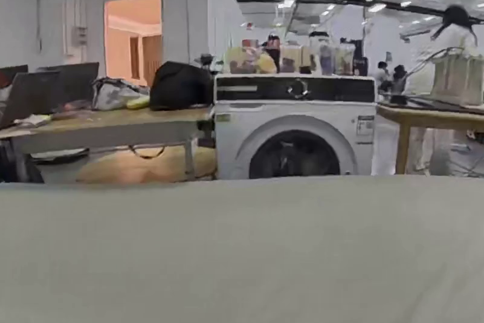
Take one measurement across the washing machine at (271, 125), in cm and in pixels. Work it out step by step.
Actual size ≈ 57.4 cm
Endpoints: (215, 126), (373, 125)
Size in the image = sqrt((373 - 215)^2 + (126 - 125)^2) = 158 px
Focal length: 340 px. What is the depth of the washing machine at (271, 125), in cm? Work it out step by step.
Depth = focal length * actual size / size in the image = 340 * 57.4 / 158 = 123.5 cm
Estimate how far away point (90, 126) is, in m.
0.965
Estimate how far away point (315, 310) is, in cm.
40.7
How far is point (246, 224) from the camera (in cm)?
65.2
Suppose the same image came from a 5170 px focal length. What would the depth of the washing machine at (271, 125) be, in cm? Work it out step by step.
Depth = focal length * actual size / size in the image = 5170 * 57.4 / 158 = 1878.2 cm
